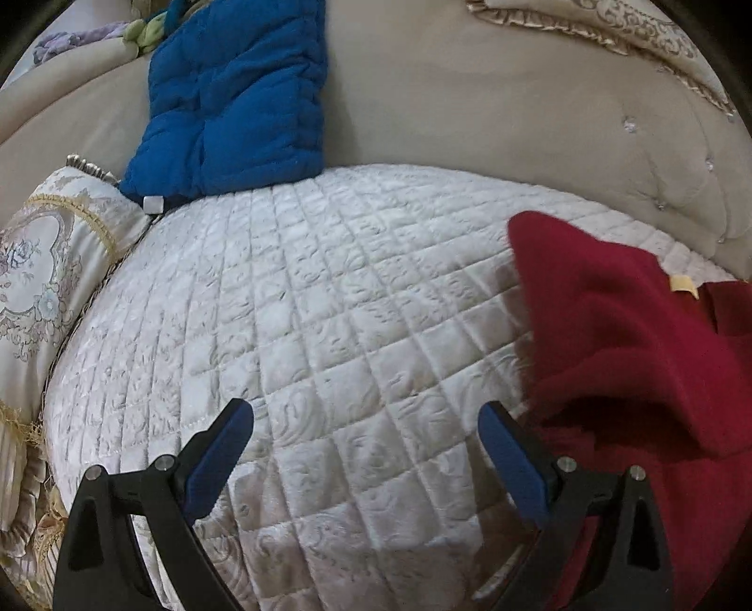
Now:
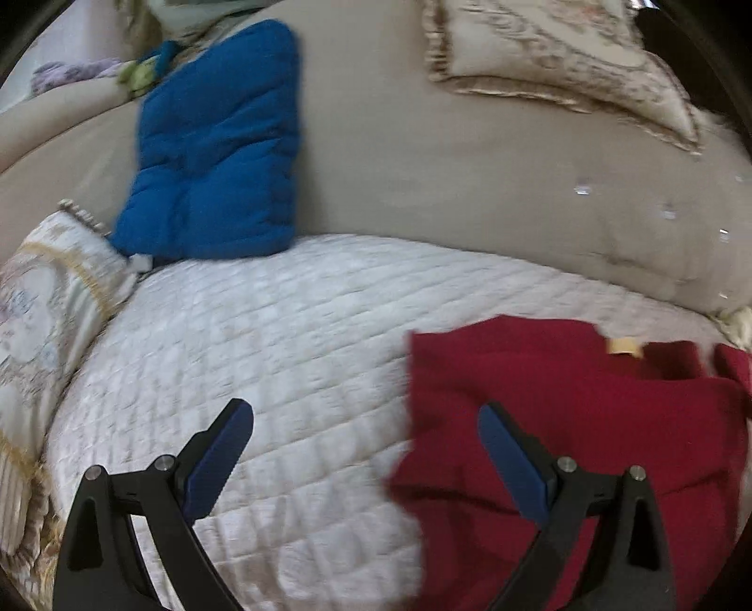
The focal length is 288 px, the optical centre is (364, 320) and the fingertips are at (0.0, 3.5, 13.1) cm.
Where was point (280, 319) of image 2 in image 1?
[309, 234]
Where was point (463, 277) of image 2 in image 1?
[514, 200]
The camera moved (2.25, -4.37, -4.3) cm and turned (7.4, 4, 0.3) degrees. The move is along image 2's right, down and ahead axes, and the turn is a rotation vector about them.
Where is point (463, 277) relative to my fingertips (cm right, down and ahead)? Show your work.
In image 1: (514, 200)
Lens distortion: too large to triangulate
Estimated depth ≈ 33.2 cm
Right of the camera ≈ 12.1 cm
Down from the camera ≈ -5.2 cm
Offset = (right, down, depth) − fingertips = (12.1, -5.2, 33.2) − (0.0, 3.5, 13.1) = (12.1, -8.7, 20.1) cm
Between the fingers? no
